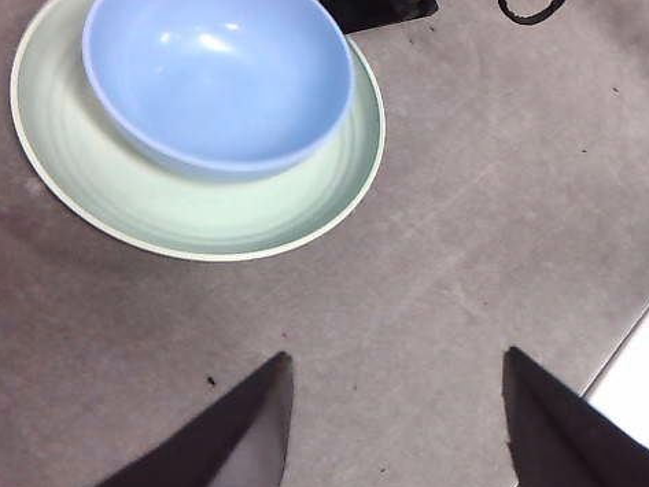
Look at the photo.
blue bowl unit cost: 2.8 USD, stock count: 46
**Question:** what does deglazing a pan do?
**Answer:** Loosens browned bits with liquid.

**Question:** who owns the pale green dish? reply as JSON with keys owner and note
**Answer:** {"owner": null, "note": "can't tell from the photo"}

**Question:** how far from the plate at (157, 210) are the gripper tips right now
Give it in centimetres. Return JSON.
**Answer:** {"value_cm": 24.7}

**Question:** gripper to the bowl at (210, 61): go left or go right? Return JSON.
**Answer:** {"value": "left"}

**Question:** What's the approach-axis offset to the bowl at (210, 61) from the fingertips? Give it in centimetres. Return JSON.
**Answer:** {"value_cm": 28.8}

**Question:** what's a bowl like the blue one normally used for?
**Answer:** It's normally used for holding or serving food such as soup or cereal.

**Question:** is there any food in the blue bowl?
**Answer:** No, it's empty.

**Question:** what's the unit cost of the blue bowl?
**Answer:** The blue bowl's unit cost is 2.8 USD.

